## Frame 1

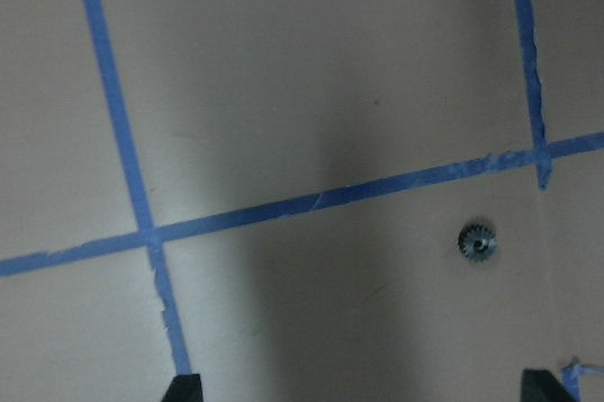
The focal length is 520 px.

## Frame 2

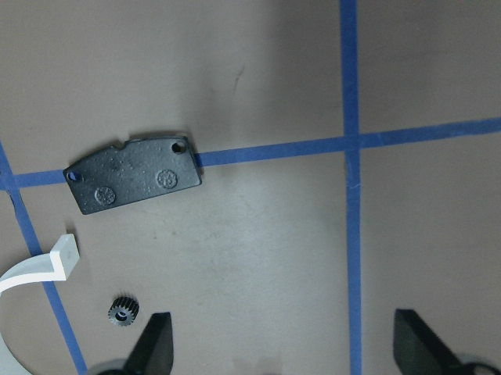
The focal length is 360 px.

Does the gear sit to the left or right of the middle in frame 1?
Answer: right
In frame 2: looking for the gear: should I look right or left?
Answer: left
